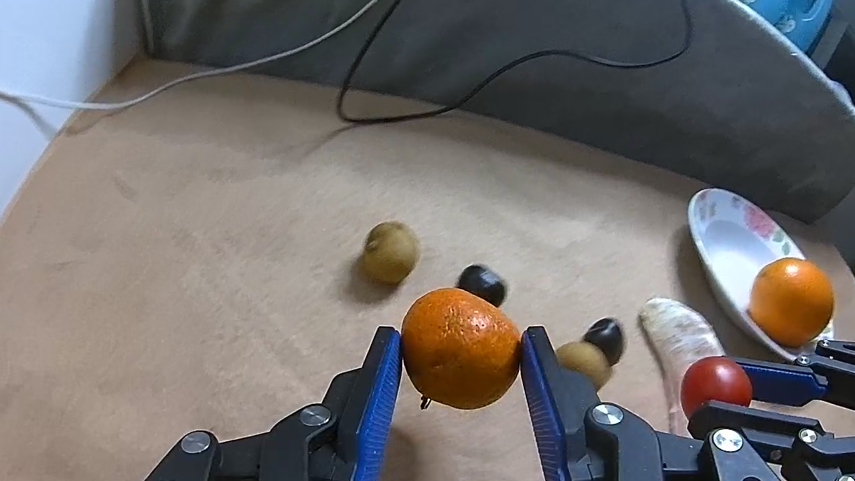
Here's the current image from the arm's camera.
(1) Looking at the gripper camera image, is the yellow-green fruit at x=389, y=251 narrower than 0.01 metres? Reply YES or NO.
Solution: NO
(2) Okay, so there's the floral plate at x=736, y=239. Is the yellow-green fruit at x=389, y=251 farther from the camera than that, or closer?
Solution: closer
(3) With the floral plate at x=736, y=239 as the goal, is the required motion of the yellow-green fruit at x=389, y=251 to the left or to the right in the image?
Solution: right
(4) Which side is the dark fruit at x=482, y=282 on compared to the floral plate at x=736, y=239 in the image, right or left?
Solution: left
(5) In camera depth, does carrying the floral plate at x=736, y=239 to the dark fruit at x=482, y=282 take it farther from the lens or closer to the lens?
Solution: closer
